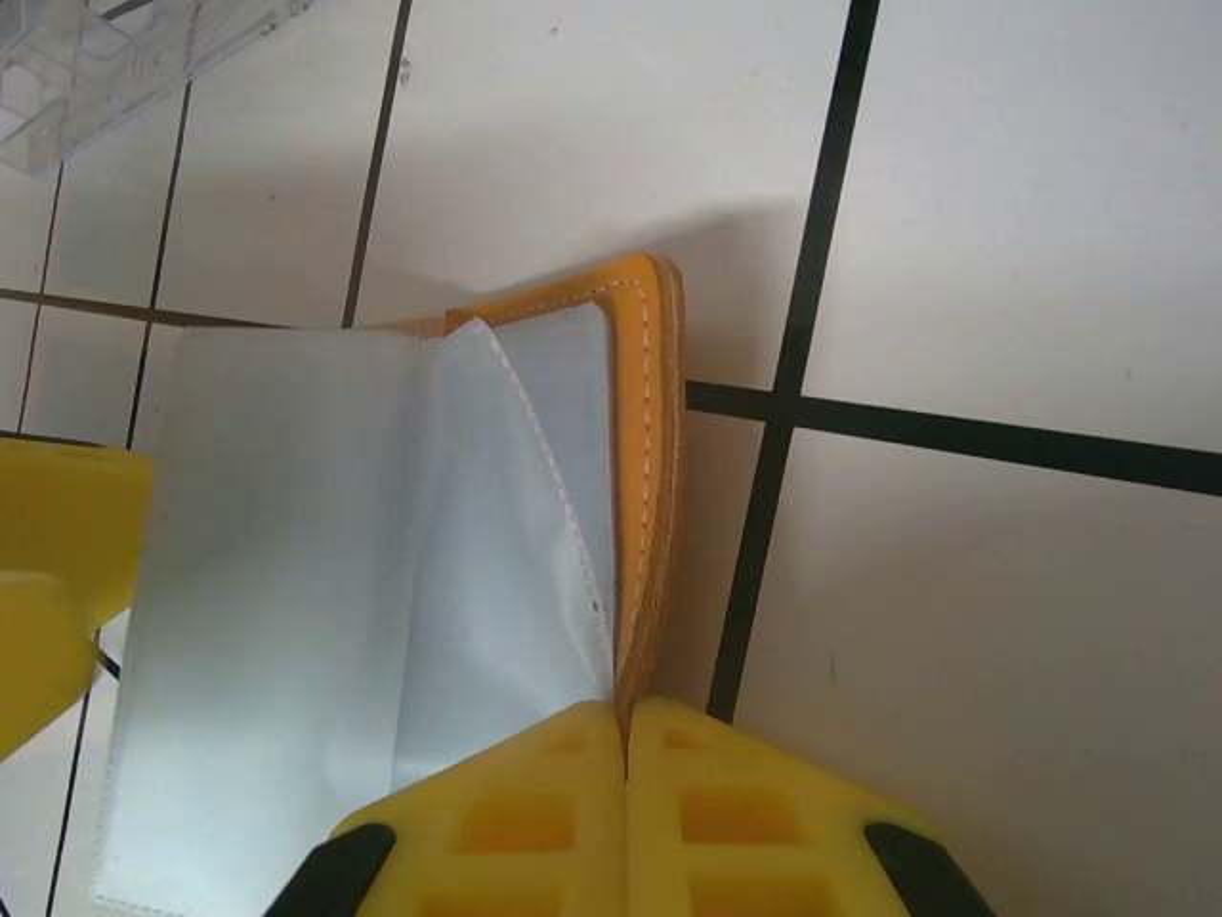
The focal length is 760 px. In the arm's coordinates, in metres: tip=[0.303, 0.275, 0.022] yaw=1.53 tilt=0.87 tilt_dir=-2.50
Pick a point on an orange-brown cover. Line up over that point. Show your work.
Orange-brown cover: at (646, 440)
Where the gripper would land: (675, 731)
Offset right in the image ≈ 0.003 m
Offset up in the image ≈ 0.038 m
Image right, in the arm's axes = (cos(yaw), sin(yaw)) = (cos(1.53), sin(1.53)) = (0.041, 0.999)
Image up, in the arm's axes = (-sin(yaw), cos(yaw)) = (-0.999, 0.041)
Move = offset right × image right + offset up × image up = 0.003 × (0.041, 0.999) + 0.038 × (-0.999, 0.041) = (-0.038, 0.005) m
Target = tip + move = (0.303, 0.275) + (-0.038, 0.005) = (0.265, 0.280) m
Distance to move = √((-0.038)² + 0.005²) = 0.038 m
Already lined up (within 0.02 m)? 0.038 ≥ 0.02, so no
